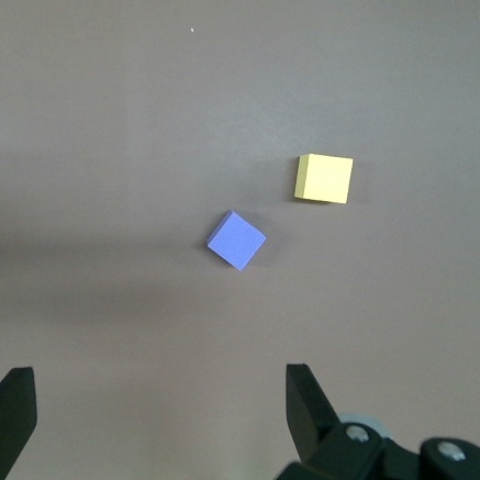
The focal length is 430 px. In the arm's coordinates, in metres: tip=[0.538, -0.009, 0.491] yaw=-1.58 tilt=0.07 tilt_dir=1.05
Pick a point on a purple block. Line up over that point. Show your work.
Purple block: pixel (236, 238)
Spot straight below the gripper: (197, 229)
Gap right in the image ≈ 0.056 m
Gap up in the image ≈ -0.006 m
Image right, in the arm's axes = (cos(yaw), sin(yaw)) = (cos(-1.58), sin(-1.58)) = (-0.009, -1.000)
Image up, in the arm's axes = (-sin(yaw), cos(yaw)) = (1.000, -0.009)
Move = gap right * image right + gap up * image up = 0.056 * (-0.009, -1.000) + (-0.006) * (1.000, -0.009) = (-0.007, -0.056) m
Target = tip + move = (0.538, -0.009) + (-0.007, -0.056) = (0.531, -0.065) m
Length of the move = sqrt((-0.007)^2 + (-0.056)^2) = 0.056 m
Lined up to begin with (within 0.02 m)? 0.056 >= 0.02, so no
